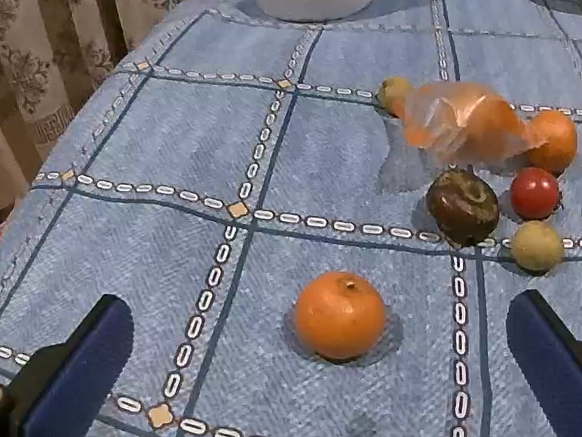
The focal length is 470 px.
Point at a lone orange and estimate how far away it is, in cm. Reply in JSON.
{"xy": [340, 315], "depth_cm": 18.4}
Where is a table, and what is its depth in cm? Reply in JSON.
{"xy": [188, 149], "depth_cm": 30.8}
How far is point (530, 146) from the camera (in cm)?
26.2
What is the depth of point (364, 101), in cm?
34.8
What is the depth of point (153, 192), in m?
0.277
